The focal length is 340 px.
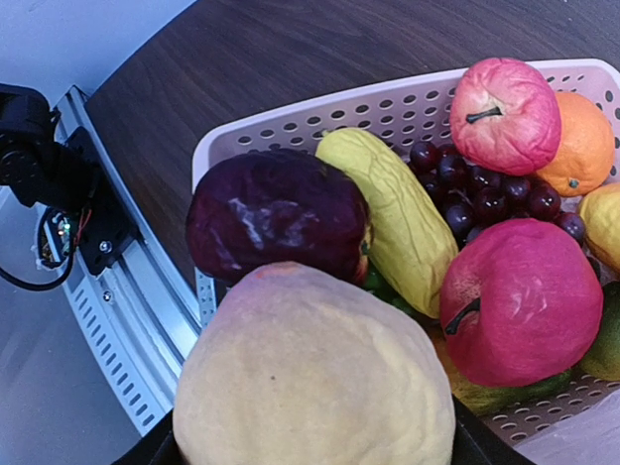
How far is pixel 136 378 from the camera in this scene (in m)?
0.246

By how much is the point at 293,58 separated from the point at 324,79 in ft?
0.151

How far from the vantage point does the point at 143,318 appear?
26.0 cm

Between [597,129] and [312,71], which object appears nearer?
[597,129]

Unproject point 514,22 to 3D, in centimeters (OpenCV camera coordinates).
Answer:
(21.6, -22.4, 26.3)

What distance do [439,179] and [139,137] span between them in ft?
0.979

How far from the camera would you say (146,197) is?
294 mm

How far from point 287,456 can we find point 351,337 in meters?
0.029

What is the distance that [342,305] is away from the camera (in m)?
0.080

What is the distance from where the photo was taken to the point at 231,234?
0.131 m

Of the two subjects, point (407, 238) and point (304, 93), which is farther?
point (304, 93)

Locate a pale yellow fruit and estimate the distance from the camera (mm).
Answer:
(310, 383), 62 mm

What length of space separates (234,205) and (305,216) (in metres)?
0.028

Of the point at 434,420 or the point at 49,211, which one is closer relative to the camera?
the point at 434,420

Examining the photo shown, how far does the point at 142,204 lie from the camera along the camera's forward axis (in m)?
0.293

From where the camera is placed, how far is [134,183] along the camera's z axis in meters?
0.303

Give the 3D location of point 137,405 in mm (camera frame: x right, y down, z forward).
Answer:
(-150, 150, 240)

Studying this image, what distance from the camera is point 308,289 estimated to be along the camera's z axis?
0.084 meters
